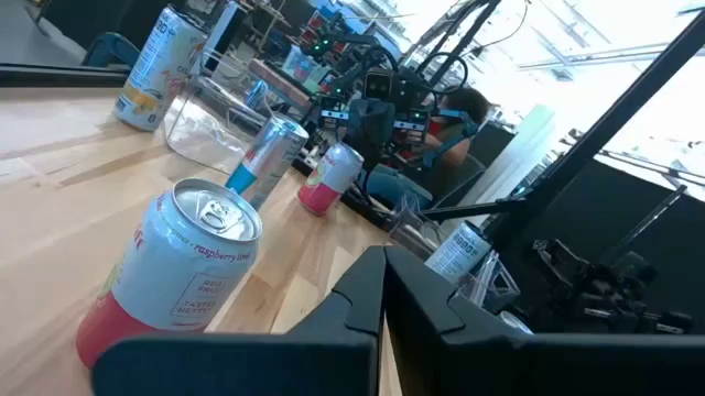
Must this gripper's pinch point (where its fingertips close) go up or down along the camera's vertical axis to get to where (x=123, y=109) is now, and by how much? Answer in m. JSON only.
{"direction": "up", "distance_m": 0.136}

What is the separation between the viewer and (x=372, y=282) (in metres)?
0.08

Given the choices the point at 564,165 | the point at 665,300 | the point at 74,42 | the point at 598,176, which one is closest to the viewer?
the point at 564,165

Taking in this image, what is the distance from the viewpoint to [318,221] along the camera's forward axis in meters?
0.60

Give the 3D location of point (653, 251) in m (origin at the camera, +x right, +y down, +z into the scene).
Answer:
(1.930, 0.326, 2.278)

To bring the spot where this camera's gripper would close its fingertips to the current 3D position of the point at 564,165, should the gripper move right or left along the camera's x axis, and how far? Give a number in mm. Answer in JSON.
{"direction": "right", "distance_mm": 415}

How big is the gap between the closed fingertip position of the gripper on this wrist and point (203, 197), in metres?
0.14

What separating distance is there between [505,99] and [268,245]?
511.9 centimetres

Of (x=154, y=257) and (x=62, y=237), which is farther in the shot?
(x=62, y=237)

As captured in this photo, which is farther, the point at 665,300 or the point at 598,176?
the point at 598,176

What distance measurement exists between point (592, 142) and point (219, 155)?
69.8 cm

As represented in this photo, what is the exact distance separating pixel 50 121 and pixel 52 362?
0.28m

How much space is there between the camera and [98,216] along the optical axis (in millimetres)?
309

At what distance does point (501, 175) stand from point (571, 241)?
218.1 cm

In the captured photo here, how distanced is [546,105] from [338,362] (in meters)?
5.39

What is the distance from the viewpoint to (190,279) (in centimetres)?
18.4

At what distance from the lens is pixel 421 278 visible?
8.1 centimetres

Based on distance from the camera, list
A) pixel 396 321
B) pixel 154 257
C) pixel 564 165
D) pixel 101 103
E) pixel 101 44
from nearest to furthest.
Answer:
pixel 396 321, pixel 154 257, pixel 101 103, pixel 101 44, pixel 564 165

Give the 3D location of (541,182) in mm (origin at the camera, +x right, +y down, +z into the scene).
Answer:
(386, -39, 734)

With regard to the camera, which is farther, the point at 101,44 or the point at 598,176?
the point at 598,176

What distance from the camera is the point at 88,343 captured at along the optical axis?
0.673 ft

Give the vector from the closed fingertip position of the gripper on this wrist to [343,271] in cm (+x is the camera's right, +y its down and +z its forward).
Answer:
(-2.7, 8.2, 40.6)

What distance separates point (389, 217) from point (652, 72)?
0.57 meters

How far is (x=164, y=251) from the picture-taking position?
177 millimetres

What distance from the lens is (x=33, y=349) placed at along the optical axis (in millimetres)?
202

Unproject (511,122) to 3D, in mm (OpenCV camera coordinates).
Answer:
(2133, -1067, 4833)

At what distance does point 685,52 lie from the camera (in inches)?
25.00
